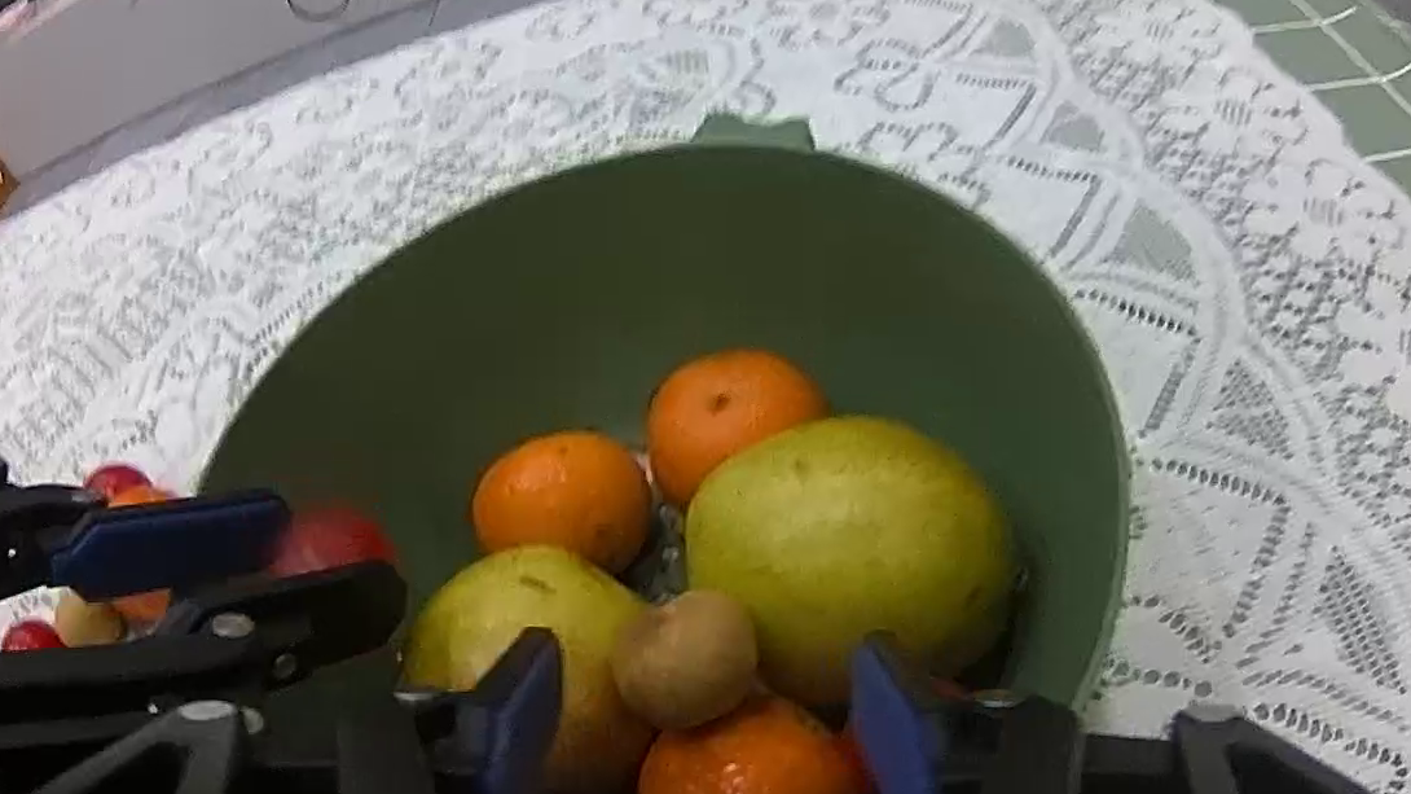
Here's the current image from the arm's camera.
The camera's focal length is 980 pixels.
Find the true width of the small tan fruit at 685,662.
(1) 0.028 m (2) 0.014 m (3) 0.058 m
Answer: 1
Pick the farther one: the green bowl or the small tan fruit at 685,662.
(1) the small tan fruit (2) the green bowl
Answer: 2
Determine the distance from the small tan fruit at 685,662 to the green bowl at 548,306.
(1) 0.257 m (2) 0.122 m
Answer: 2
